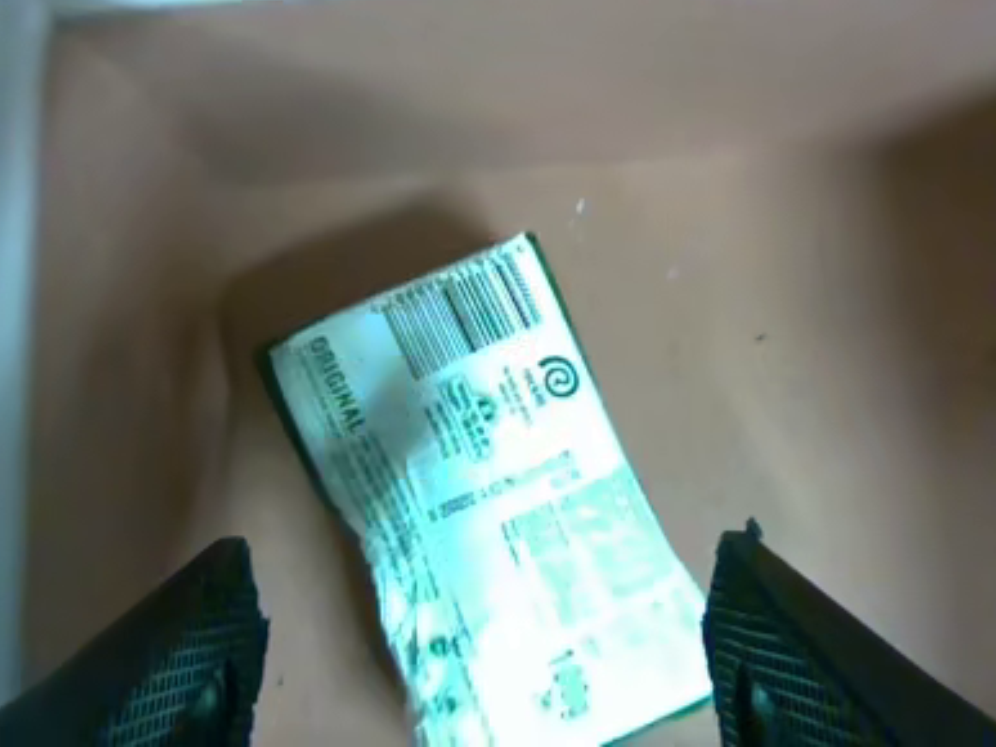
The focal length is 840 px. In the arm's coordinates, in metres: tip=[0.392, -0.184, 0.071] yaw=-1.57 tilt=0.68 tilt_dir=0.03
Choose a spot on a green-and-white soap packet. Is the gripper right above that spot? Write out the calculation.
Green-and-white soap packet: pixel (477, 493)
Spot straight below the gripper: (491, 544)
Offset right in the image ≈ -0.002 m
Offset up in the image ≈ 0.008 m
Image right, in the arm's axes = (cos(yaw), sin(yaw)) = (cos(-1.57), sin(-1.57)) = (0.001, -1.000)
Image up, in the arm's axes = (-sin(yaw), cos(yaw)) = (1.000, 0.001)
Move = offset right × image right + offset up × image up = -0.002 × (0.001, -1.000) + 0.008 × (1.000, 0.001) = (0.008, 0.002) m
Goal = tip + move = (0.392, -0.184) + (0.008, 0.002) = (0.400, -0.182) m
Length of the move = √(0.008² + 0.002²) = 0.008 m
Lined up (within 0.02 m)? 0.008 < 0.02, so yes
